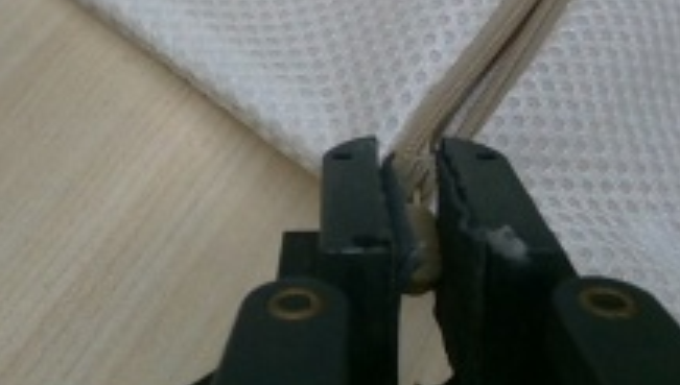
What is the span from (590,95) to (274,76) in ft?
0.236

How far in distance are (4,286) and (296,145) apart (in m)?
0.062

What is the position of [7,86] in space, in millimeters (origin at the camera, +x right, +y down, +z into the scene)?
(-69, -22, 142)

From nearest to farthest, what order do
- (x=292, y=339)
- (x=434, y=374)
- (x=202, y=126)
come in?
(x=292, y=339) → (x=434, y=374) → (x=202, y=126)

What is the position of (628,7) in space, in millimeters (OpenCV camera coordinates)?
(71, -46, 163)

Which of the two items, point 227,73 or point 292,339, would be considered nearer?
point 292,339

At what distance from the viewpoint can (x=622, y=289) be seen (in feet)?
0.238

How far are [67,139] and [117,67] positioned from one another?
1.9 centimetres

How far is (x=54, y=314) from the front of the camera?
0.426 ft

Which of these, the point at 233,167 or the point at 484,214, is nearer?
the point at 484,214

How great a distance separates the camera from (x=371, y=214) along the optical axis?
0.087m

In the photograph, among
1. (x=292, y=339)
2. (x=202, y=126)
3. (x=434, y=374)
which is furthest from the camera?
(x=202, y=126)

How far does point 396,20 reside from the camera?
159 millimetres

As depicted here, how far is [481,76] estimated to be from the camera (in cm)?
15.6

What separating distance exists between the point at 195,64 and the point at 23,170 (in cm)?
4.1

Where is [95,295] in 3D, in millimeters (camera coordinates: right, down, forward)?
(-47, 20, 132)

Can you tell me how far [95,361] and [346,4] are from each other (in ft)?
0.313

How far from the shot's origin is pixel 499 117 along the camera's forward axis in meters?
0.145

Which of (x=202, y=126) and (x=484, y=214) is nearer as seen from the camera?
(x=484, y=214)

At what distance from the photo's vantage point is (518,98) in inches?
5.80

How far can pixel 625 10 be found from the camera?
162mm

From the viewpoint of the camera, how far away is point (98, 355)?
129mm
